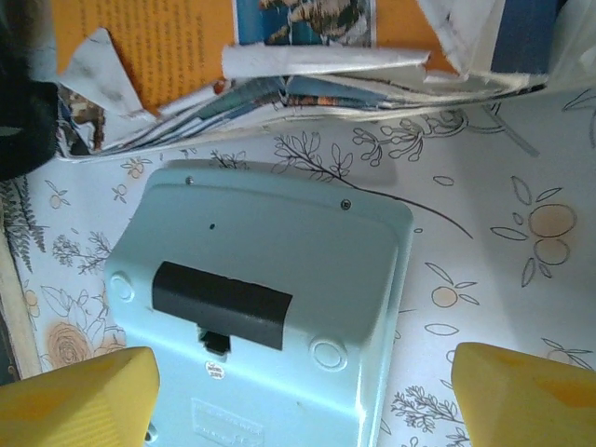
**How distant is the glossy orange paperback book at (x=141, y=37) from the gripper fingertips, in millimeters?**
149

**I need the offset from my fingertips to the pale blue moulded plastic box at (x=279, y=279) along my own left/right, up/down and forward/back axes. Report lengths in millimeters.**
8 to the left, then 2 up, then 34 forward

